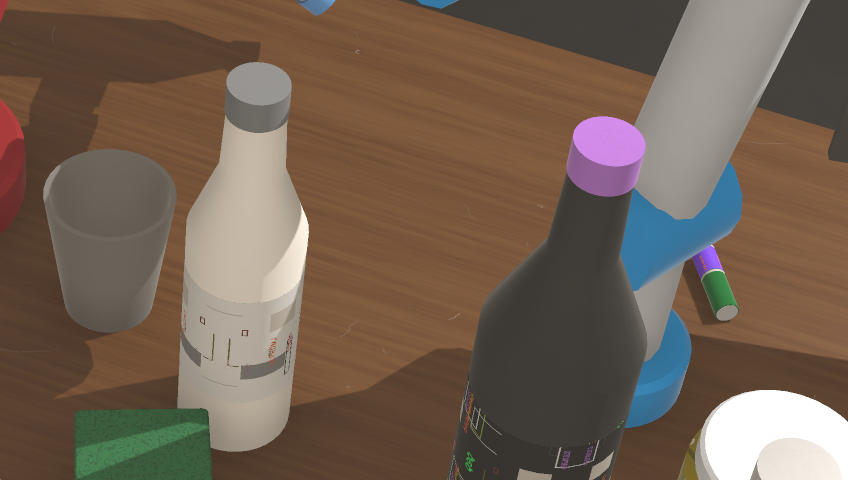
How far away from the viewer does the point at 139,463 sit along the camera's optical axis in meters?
1.039

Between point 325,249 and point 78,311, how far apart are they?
154mm

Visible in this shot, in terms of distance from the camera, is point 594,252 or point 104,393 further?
point 104,393

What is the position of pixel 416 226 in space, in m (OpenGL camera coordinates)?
(-0.004, 0.008, -1.231)

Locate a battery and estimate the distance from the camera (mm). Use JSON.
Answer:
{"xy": [715, 284], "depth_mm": 1207}

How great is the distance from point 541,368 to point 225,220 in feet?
0.600

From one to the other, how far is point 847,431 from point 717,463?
0.068 meters

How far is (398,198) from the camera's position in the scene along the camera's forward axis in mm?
1246

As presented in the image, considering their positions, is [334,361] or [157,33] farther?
[157,33]

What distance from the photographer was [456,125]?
1.299 meters

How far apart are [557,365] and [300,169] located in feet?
1.285

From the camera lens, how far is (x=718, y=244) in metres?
1.250

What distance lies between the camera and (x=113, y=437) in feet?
3.440

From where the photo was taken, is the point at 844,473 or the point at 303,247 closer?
the point at 844,473

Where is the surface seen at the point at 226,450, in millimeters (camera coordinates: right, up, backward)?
(-104, -111, -1096)

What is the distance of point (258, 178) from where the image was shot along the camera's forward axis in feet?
3.204

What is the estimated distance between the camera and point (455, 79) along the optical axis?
133.0 centimetres

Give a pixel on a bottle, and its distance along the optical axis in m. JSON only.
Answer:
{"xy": [561, 332], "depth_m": 0.893}

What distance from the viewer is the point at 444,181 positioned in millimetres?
1262
